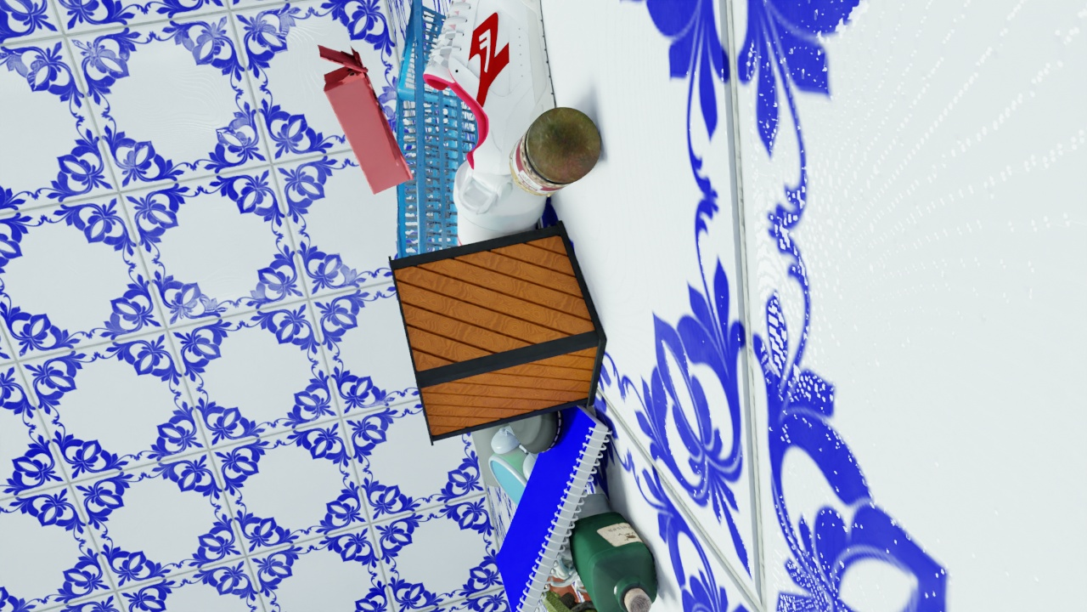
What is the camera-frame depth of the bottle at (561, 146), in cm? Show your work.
Opposite edges: (510, 154), (601, 154)
Physical size across the view ≈ 7.3 cm
Apparent size = 601 − 510 = 91 px
Focal length ≈ 780 px
Distance = focal length × physical size ÷ apparent size = 780 × 7.3 ÷ 91 = 62.6 cm
